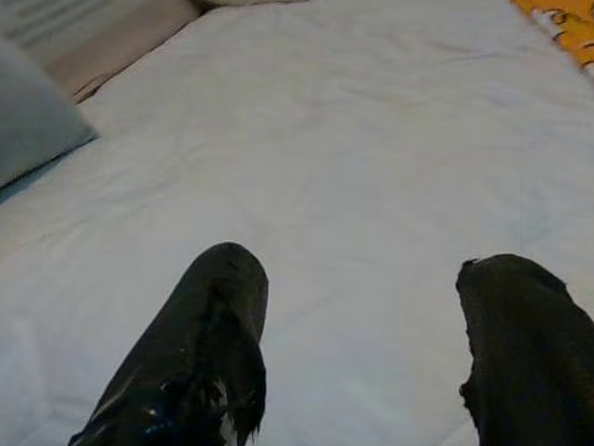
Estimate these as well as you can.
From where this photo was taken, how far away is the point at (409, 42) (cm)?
78.5 cm
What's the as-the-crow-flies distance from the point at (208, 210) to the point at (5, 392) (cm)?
22.1 cm
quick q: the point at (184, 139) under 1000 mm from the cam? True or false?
true
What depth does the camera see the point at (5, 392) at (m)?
0.364 m
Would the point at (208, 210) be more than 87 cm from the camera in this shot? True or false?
false
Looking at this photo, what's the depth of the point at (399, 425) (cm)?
29.0 cm
